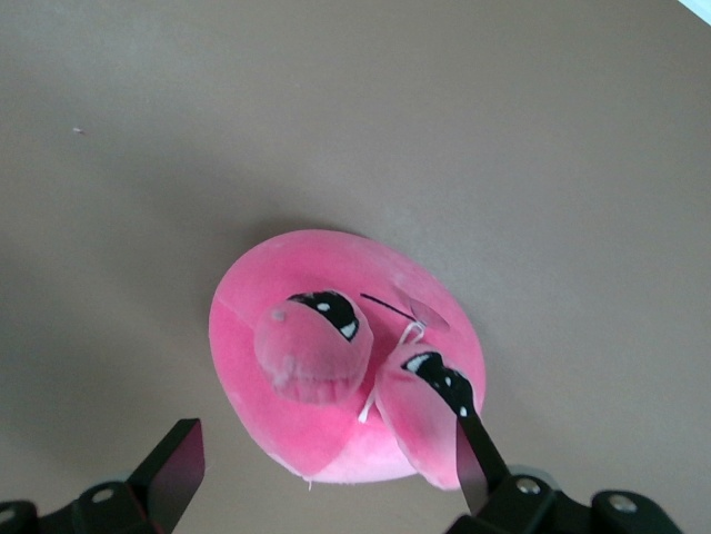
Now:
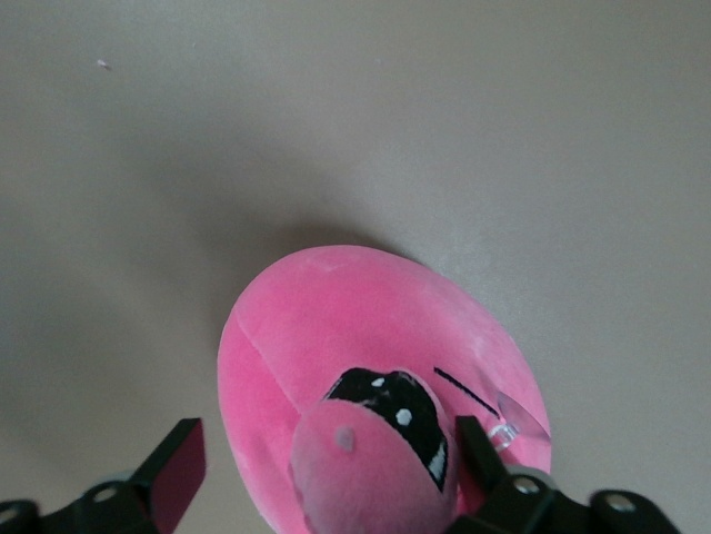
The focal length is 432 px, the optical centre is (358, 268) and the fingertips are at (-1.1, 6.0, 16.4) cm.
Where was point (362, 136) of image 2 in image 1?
[297, 147]
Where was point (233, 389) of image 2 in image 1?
[221, 346]
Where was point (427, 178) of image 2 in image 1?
[355, 171]
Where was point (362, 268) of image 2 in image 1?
[304, 240]
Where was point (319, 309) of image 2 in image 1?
[272, 271]
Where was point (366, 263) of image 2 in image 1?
[308, 237]
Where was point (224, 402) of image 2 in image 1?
[216, 358]
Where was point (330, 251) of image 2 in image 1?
[282, 236]
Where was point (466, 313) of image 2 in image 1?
[388, 259]
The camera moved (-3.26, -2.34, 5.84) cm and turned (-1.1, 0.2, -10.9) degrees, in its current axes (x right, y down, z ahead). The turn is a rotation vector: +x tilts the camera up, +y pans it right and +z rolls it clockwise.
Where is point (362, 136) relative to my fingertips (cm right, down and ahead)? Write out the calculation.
Same point in image 1: (297, 147)
Lens distortion: small
Corrected for the turn = (297, 147) rotated by (1.1, -0.2, 10.9) degrees = (320, 128)
Shift in x = 320 - 362 = -42 px
Pixels from centre = 320 - 358 = -38 px
Depth = (focal length · move right - pixels from centre · move ahead) / shift = (432 · (-3.26) - (-38) · 5.84) / (-42) = (-1408.32 - (-221.92)) / (-42) = -1186.4 / (-42) = 28.2 cm
Right of the camera = (x - centre x) · depth / focal length = (362 - 358) · 28.2 / 432 = 0.3 cm
Down from the camera = (y - centre y) · depth / focal length = (136 - 268) · 28.2 / 432 = -8.6 cm
Offset = (right, down, depth) - fingertips = (0.3, -8.6, 28.2) - (-1.1, 6.0, 16.4) = (1.4, -14.6, 11.8) cm
Would the fingertips close on that exact spot? no
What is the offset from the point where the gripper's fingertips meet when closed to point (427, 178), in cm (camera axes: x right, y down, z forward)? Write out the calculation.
Same point in image 1: (355, 171)
Lens distortion: small
Corrected for the turn = (355, 171) rotated by (1.1, -0.2, 10.9) degrees = (373, 163)
Shift in x = 373 - 427 = -54 px
Pixels from centre = 373 - 358 = 15 px
Depth = (focal length · move right - pixels from centre · move ahead) / shift = (432 · (-3.26) - 15 · 5.84) / (-54) = (-1408.32 - 87.6) / (-54) = -1495.92 / (-54) = 27.7 cm
Right of the camera = (x - centre x) · depth / focal length = (427 - 358) · 27.7 / 432 = 4.4 cm
Down from the camera = (y - centre y) · depth / focal length = (178 - 268) · 27.7 / 432 = -5.8 cm
Offset = (right, down, depth) - fingertips = (4.4, -5.8, 27.7) - (-1.1, 6.0, 16.4) = (5.5, -11.8, 11.3) cm
Would the fingertips close on that exact spot? no
